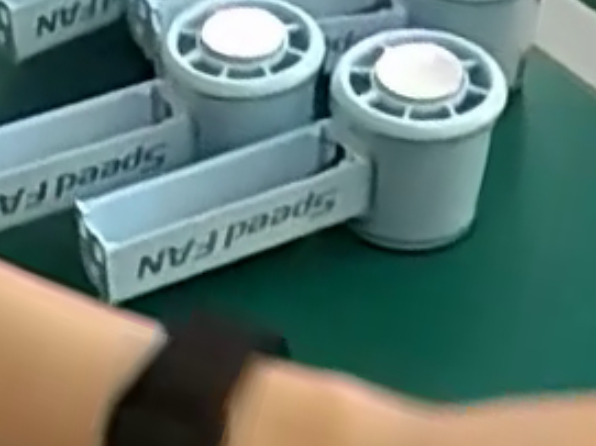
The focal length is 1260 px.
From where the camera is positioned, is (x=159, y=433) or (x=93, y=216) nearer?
(x=159, y=433)

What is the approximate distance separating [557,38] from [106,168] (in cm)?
22.4

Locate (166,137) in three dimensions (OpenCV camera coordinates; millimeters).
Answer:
(-47, -30, 444)

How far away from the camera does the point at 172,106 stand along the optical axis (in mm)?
446

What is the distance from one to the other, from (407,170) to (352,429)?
0.17 metres

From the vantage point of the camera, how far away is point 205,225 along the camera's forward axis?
412mm

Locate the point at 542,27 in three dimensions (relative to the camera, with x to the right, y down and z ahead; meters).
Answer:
(0.105, -0.085, 0.568)

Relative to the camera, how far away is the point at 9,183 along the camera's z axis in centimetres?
42.2

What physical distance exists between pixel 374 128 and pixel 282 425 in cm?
17.5

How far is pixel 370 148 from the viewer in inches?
16.71

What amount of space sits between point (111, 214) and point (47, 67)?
145mm

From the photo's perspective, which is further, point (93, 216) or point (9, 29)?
point (9, 29)

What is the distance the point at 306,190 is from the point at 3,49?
173mm

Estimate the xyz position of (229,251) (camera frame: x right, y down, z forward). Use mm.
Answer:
(-23, 10, 424)

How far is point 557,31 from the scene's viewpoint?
56.5 centimetres

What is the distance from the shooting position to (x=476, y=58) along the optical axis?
442 mm

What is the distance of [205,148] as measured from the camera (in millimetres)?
436

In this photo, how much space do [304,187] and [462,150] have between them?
2.07 inches

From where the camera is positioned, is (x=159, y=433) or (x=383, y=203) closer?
(x=159, y=433)

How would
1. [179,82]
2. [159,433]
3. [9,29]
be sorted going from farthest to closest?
[9,29] → [179,82] → [159,433]

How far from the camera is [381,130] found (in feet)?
1.38

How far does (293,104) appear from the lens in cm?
44.0

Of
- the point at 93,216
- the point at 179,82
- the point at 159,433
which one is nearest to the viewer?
the point at 159,433
